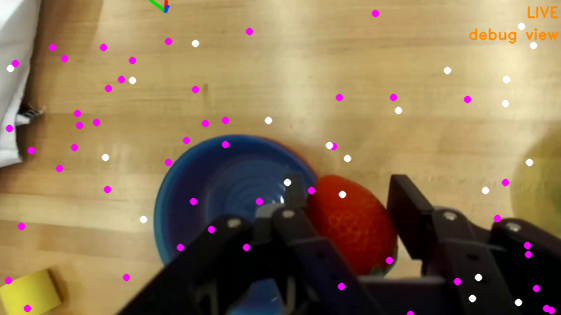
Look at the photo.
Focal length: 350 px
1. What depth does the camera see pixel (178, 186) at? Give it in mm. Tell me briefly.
242 mm, roughly.
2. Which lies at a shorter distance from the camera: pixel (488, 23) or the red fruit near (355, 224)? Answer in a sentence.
That's the red fruit near (355, 224).
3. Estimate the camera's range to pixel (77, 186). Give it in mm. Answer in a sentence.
That's 325 mm.
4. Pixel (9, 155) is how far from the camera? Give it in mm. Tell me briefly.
Looks like 321 mm.
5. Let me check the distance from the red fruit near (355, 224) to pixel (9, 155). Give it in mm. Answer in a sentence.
It's about 328 mm.
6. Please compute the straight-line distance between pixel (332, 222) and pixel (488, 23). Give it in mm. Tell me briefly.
approx 196 mm
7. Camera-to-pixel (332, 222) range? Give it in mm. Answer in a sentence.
It's about 144 mm away.
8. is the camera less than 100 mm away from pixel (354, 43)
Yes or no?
no
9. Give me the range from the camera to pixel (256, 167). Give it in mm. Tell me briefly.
Maybe 263 mm.
